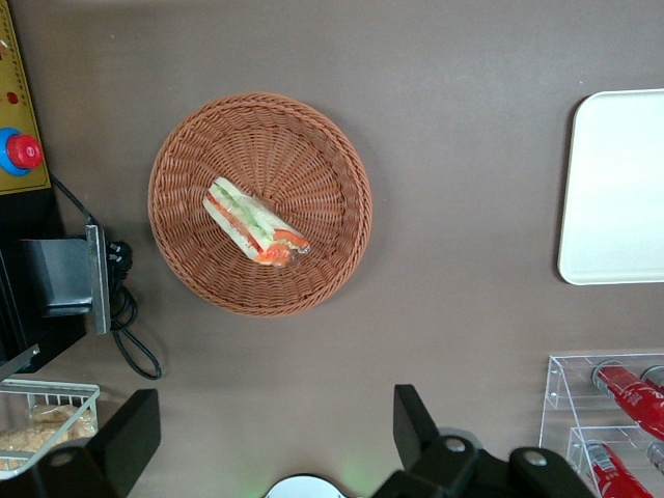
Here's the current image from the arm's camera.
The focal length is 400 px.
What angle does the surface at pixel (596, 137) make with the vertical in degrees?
89

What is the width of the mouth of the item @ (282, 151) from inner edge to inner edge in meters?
0.275

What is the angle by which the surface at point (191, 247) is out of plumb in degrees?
33

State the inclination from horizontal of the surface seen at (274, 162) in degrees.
5

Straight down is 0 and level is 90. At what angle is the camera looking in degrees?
15

